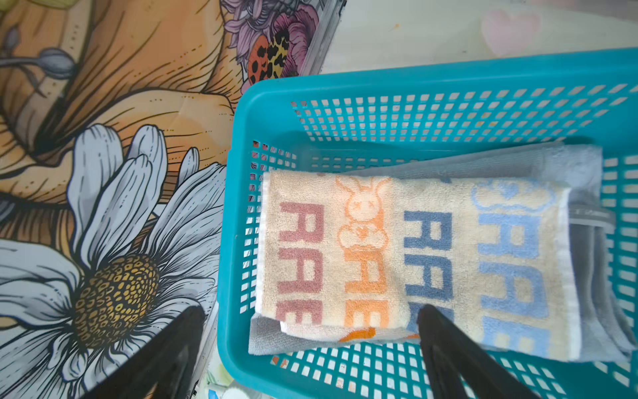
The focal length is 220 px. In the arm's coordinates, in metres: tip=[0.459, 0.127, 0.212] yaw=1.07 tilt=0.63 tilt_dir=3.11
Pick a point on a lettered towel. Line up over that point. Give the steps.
Lettered towel: pixel (371, 247)
Where the gripper would land: (351, 260)
Offset right in the picture ≈ 0.019 m
Offset up in the picture ≈ 0.011 m
Picture right, in the arm's axes = (cos(yaw), sin(yaw)) = (cos(1.07), sin(1.07)) = (0.480, 0.877)
Picture up, in the arm's axes = (-sin(yaw), cos(yaw)) = (-0.877, 0.480)
Move = offset right * picture right + offset up * picture up = 0.019 * (0.480, 0.877) + 0.011 * (-0.877, 0.480) = (-0.001, 0.022) m
Target = tip + move = (0.459, 0.127) + (-0.001, 0.022) = (0.458, 0.149) m
Length of the move = sqrt((-0.001)^2 + 0.022^2) = 0.022 m
Lined up already (within 0.02 m)? 0.022 >= 0.02, so no
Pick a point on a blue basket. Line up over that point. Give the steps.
Blue basket: pixel (342, 122)
Where the gripper would land: (351, 260)
Offset right in the picture ≈ -0.007 m
Offset up in the picture ≈ 0.132 m
Picture right, in the arm's axes = (cos(yaw), sin(yaw)) = (cos(1.07), sin(1.07)) = (0.480, 0.877)
Picture up, in the arm's axes = (-sin(yaw), cos(yaw)) = (-0.877, 0.480)
Move = offset right * picture right + offset up * picture up = -0.007 * (0.480, 0.877) + 0.132 * (-0.877, 0.480) = (-0.119, 0.057) m
Target = tip + move = (0.459, 0.127) + (-0.119, 0.057) = (0.340, 0.184) m
Length of the move = sqrt((-0.119)^2 + 0.057^2) = 0.132 m
Lined up already (within 0.02 m)? 0.132 >= 0.02, so no
